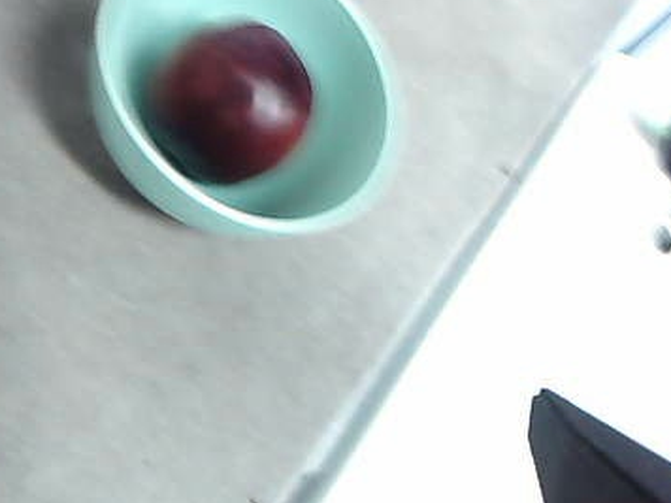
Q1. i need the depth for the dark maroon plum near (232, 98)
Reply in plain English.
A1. I'd say 30.3 cm.

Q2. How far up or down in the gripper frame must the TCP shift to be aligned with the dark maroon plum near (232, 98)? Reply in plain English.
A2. Jog 0.3 cm up.

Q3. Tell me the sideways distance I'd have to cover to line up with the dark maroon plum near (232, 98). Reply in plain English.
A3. It comes to 1.1 cm left.

